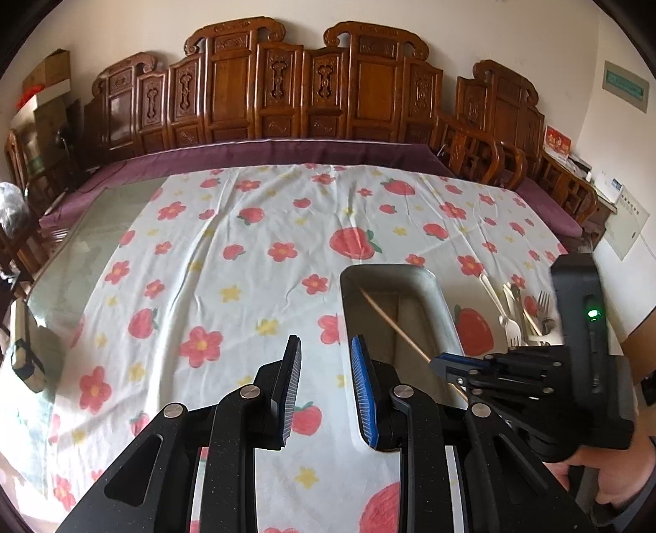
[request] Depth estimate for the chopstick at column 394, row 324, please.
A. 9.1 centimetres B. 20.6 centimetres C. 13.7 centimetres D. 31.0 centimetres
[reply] D.
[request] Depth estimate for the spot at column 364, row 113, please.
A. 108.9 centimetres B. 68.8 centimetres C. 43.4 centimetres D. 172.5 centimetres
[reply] A.
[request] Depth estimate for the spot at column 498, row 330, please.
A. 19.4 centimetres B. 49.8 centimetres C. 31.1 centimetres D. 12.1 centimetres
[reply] C.
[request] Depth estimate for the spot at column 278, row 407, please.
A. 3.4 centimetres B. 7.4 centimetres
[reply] B.
